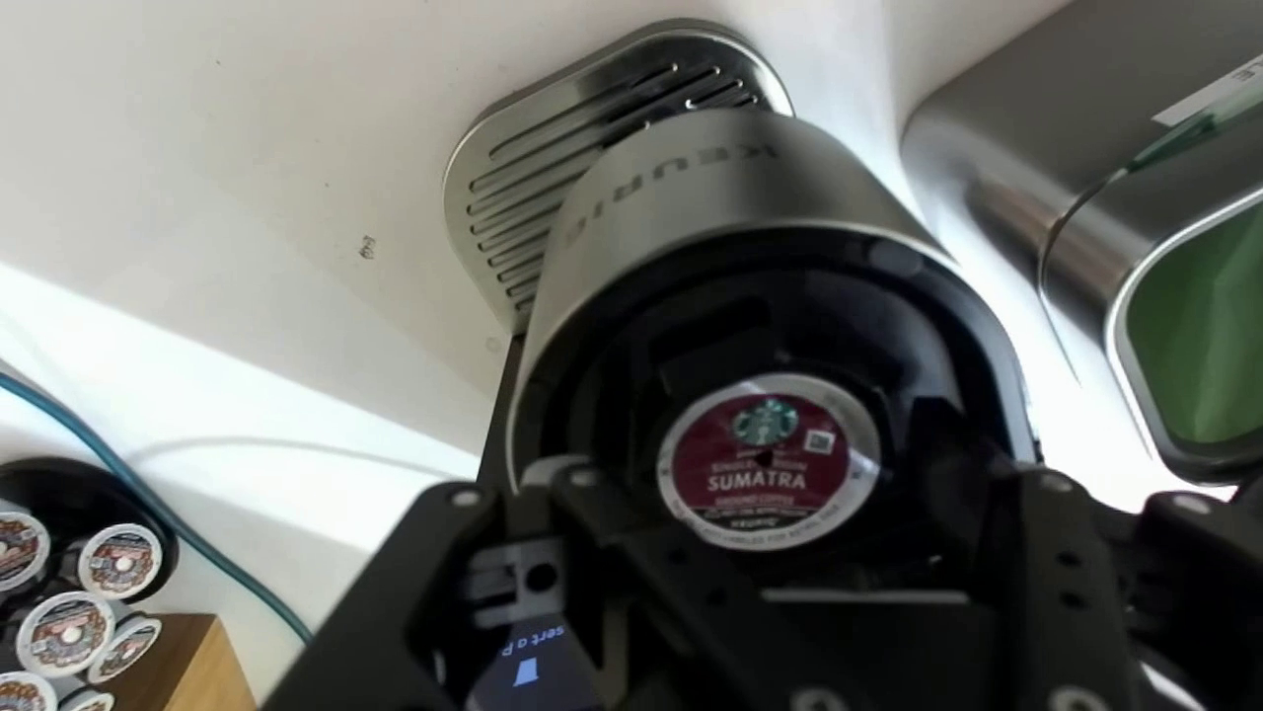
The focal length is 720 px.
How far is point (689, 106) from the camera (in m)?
0.37
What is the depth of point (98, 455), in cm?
52.5
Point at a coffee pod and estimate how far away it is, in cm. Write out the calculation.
Position in the image: (67, 623)
Opposite edges: (36, 605), (92, 661)
Span in pixels = √((92 - 36)² + (661 - 605)²) = 79 px
Real span ≈ 4.9 cm
Distance from the camera = focal length · real span / span in pixels = 720 · 4.9 / 79 = 44.7 cm
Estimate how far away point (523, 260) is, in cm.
41.3
